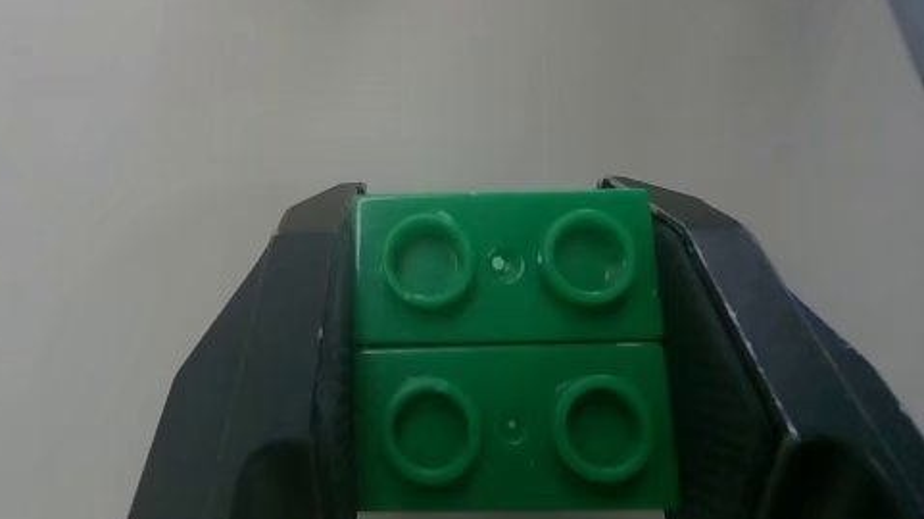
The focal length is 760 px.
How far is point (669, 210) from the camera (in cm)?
7.9
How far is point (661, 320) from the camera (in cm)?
7.7
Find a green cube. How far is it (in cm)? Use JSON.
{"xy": [515, 350], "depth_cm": 7.6}
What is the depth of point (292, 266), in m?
0.073
